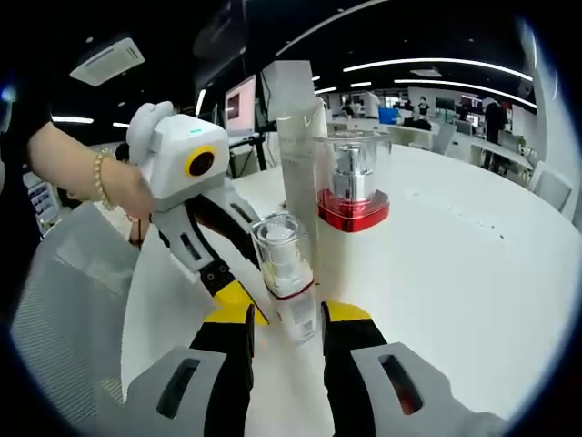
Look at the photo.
- What's the 3D distance point [124, 232] to point [445, 285] in metres?
- ~0.892 meters.
- Point [315, 215] and point [124, 232]: how much farther off is the second one in metres?
- ~0.402 meters.
- From where this photo was taken, how far away is point [445, 285] in metres?
- ~0.164 meters.
- Which sits further from the lens, point [306, 149] or point [377, 315]?
- Point [377, 315].
- What is the depth value of point [305, 271] in metres?
- ~0.112 meters.
- From where this photo was taken, how far away is point [277, 79] in metres?
- ~3.639 meters.
- Q: distance between point [306, 149] and point [305, 271] in metres?
- ~0.077 meters.
